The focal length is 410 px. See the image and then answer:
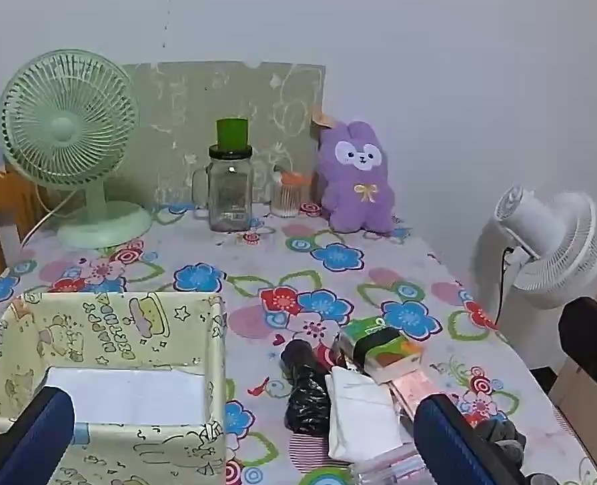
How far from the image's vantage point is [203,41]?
0.675 meters

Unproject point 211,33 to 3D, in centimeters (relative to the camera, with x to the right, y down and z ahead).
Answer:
(-14.6, -38.6, 67.3)

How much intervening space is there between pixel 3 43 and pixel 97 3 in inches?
8.06

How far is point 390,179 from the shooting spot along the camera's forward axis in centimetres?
87.1

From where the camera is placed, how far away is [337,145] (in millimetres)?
744

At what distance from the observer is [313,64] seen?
73.6 centimetres

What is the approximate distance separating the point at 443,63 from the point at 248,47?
40.7 cm

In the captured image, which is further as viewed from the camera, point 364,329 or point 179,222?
point 179,222

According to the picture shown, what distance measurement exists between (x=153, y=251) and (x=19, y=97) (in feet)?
1.041

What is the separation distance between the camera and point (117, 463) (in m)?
0.221

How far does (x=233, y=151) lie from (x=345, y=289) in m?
0.283

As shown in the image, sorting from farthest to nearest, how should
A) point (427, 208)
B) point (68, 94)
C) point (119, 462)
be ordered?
point (427, 208) → point (68, 94) → point (119, 462)

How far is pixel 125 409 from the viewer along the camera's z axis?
32.1 cm

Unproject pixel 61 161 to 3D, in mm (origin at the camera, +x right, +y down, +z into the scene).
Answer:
(-330, -121, 504)

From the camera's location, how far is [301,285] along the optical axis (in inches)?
21.86

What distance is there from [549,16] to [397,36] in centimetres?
45.0

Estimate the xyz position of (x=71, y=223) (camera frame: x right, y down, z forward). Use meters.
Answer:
(-0.397, -0.039, 0.642)

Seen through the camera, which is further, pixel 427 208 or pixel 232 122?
pixel 427 208

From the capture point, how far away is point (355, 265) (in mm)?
620

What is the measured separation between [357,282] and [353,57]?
17.69 inches

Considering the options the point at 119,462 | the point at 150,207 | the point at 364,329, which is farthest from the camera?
the point at 150,207

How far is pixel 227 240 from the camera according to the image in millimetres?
662
